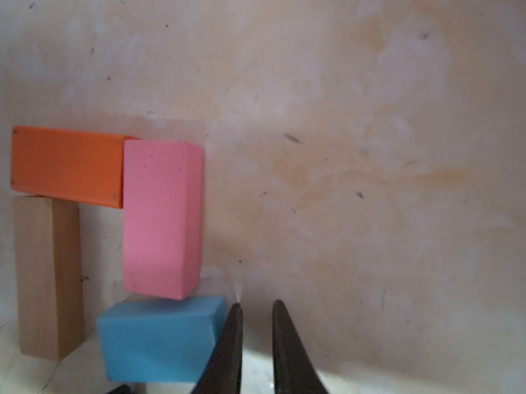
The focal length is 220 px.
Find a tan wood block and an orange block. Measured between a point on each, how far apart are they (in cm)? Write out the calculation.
Tan wood block: at (45, 276), depth: about 10.6 cm
Orange block: at (66, 164), depth: about 9.8 cm
Gap across the image: about 5.2 cm
Depth gap = 10.6 - 9.8 = 0.8 cm
Straight-line distance = sqrt(gap across the image^2 + depth gap^2) = sqrt(5.2^2 + 0.8^2) = 5.3 cm
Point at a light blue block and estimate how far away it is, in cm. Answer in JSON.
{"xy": [157, 341], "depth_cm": 9.4}
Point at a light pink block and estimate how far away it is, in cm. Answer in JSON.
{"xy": [160, 218], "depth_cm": 9.0}
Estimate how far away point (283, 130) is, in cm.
9.3
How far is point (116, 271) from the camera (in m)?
0.113
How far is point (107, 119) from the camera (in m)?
0.109
